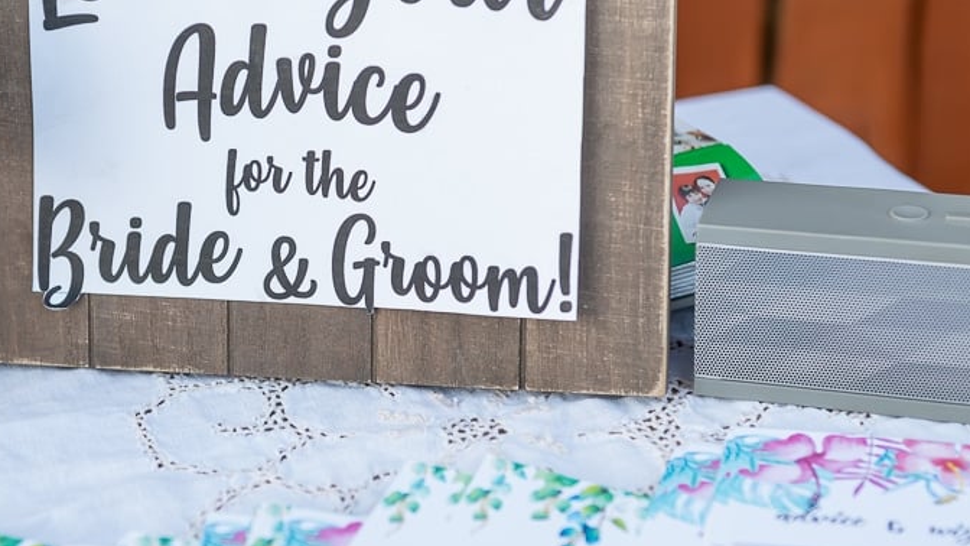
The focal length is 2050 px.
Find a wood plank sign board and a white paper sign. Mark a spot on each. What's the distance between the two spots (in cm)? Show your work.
Wood plank sign board: at (322, 87), depth ≈ 65.9 cm
White paper sign: at (308, 104), depth ≈ 66.1 cm
Gap across the image ≈ 0.7 cm
Depth gap = 66.1 - 65.9 = 0.2 cm
Total distance = √(gap across the image² + depth gap²) = √(0.7² + 0.2²) = 0.7 cm
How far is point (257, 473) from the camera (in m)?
0.63
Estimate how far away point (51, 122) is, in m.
0.68
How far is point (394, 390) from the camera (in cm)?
67.3
